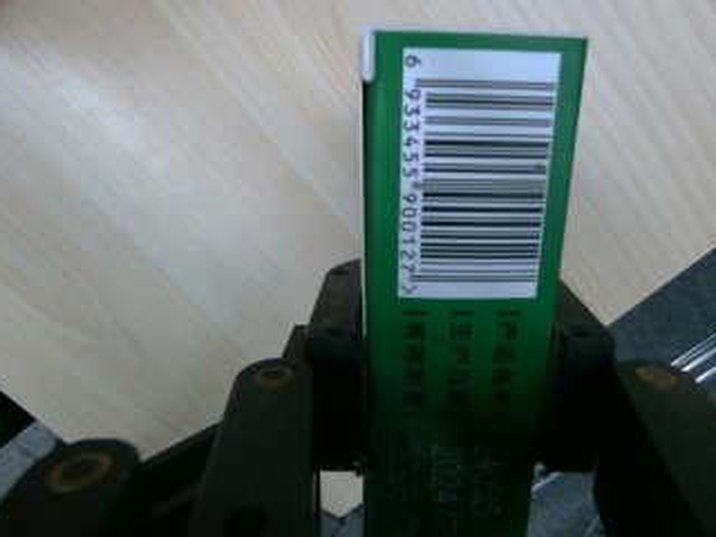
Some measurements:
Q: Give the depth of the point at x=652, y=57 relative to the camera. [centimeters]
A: About 20.8 centimeters.
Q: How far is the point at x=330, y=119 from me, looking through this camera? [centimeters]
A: Its depth is about 21.7 centimeters.
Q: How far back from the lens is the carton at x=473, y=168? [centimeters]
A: The camera is 6.8 centimeters from the carton at x=473, y=168.
